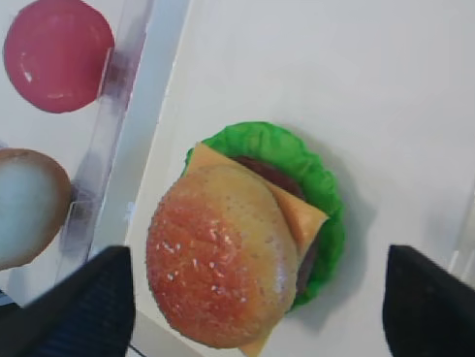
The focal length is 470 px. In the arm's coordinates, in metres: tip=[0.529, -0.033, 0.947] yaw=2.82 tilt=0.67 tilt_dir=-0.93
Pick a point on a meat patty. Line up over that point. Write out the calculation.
Meat patty: at (269, 172)
Spot straight below the gripper: (415, 223)
Error right in the image ~ -0.067 m
Error up in the image ~ 0.027 m
Image right, in the arm's axes = (cos(yaw), sin(yaw)) = (cos(2.82), sin(2.82)) = (-0.949, 0.316)
Image up, in the arm's axes = (-sin(yaw), cos(yaw)) = (-0.316, -0.949)
Move = error right * image right + error up * image up = -0.067 * (-0.949, 0.316) + 0.027 * (-0.316, -0.949) = (0.055, -0.047) m
New position = tip + move = (0.529, -0.033) + (0.055, -0.047) = (0.584, -0.080) m
Distance to move = sqrt(0.055**2 + (-0.047)**2) = 0.072 m
Lined up to begin with (within 0.02 m)? 0.072 >= 0.02, so no
